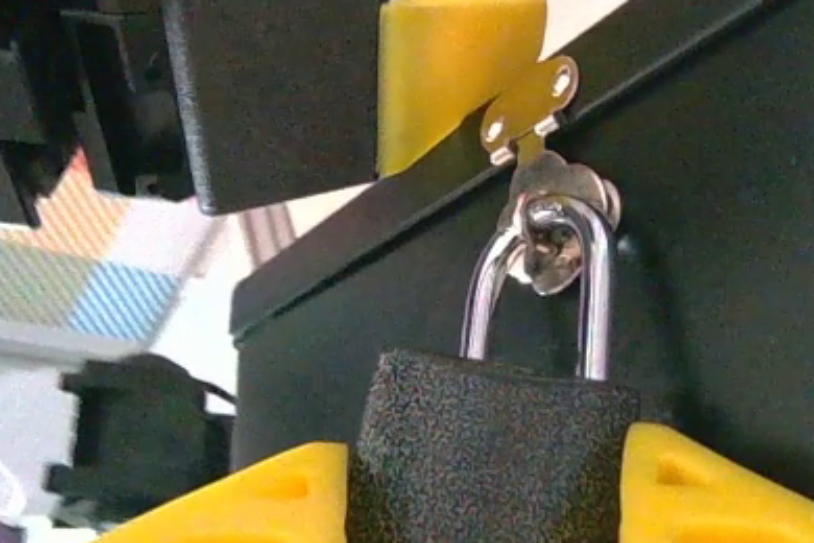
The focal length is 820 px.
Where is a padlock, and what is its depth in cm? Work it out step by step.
Position in the image: (485, 475)
Edges: (367, 399), (624, 429)
Size in pixels = √((624 - 367)² + (429 - 399)²) = 259 px
Actual size ≈ 2.9 cm
Depth = focal length × actual size / size in pixels = 820 × 2.9 / 259 = 9.2 cm
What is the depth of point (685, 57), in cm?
11.4
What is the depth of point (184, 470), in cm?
41.2
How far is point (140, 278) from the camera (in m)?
0.75
